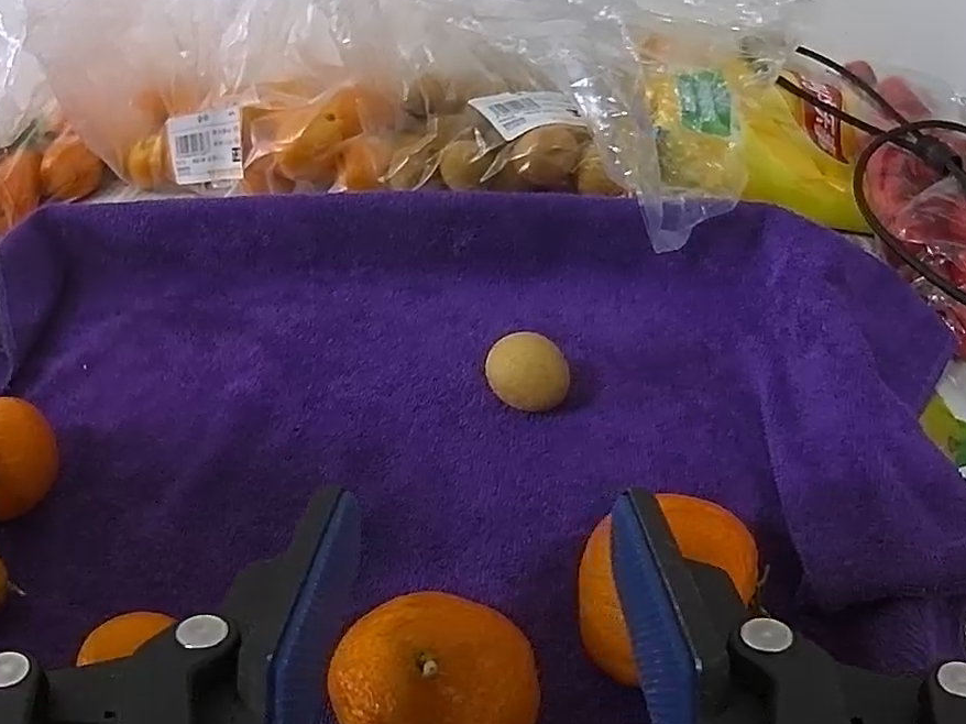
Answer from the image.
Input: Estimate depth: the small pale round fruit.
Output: The camera is separated from the small pale round fruit by 19.7 cm.
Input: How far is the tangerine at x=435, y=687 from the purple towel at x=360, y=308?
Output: The distance of the tangerine from the purple towel is about 16.0 cm.
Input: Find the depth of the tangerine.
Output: Seen from the camera, the tangerine lies at a depth of 10.9 cm.
